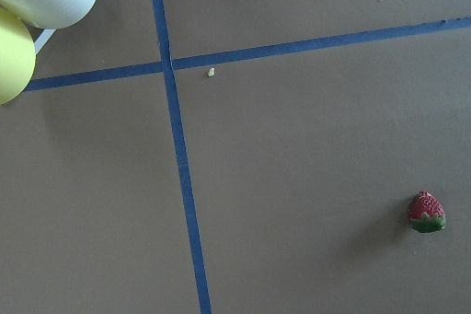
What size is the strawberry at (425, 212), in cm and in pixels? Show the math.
True size ≈ 3.7 cm
Edge pixels: (421, 191), (429, 232)
Size in the image = √((429 − 421)² + (232 − 191)²) = 42 px
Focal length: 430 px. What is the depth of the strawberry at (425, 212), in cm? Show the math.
Distance = focal length × true size ÷ size in the image = 430 × 3.7 ÷ 42 = 37.9 cm
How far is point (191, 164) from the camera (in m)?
0.392
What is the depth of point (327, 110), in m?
0.398
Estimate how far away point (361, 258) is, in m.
0.400
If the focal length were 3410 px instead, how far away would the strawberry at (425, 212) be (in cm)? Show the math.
Distance = focal length × true size ÷ size in the image = 3410 × 3.7 ÷ 42 = 300.4 cm
